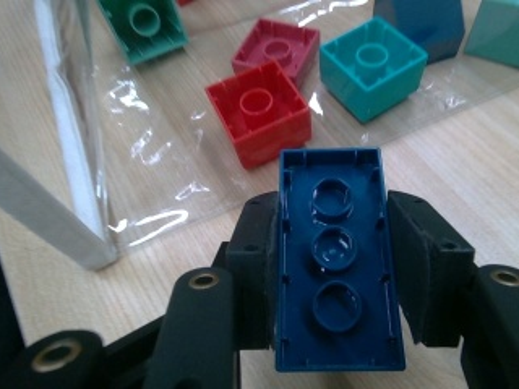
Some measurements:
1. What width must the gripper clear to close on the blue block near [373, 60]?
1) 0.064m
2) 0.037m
2
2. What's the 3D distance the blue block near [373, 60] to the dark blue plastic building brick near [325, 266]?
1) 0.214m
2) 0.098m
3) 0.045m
2
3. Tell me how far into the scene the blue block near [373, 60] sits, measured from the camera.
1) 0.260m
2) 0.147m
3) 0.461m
2
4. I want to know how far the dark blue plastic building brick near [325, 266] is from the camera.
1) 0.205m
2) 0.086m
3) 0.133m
2
